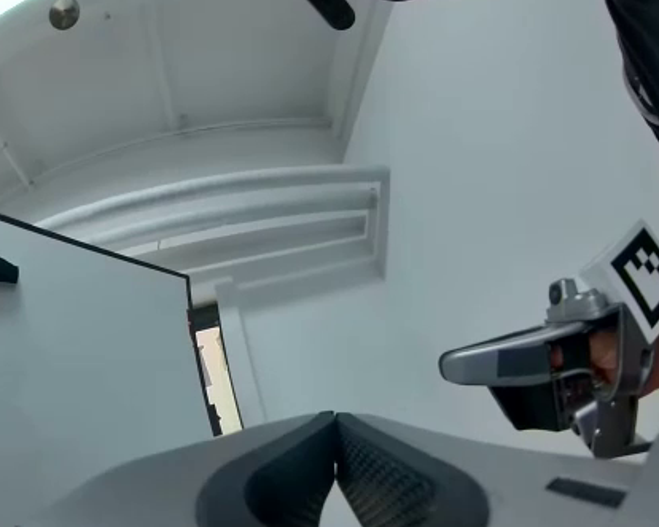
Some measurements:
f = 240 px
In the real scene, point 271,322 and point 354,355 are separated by 0.5 metres, point to point.
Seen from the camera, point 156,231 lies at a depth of 1.1 metres.
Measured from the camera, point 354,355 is 1.3 metres away.
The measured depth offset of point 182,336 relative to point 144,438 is 0.3 metres.
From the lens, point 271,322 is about 1.3 metres away.
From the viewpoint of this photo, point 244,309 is 1.3 metres away.
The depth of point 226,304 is 1.3 metres.
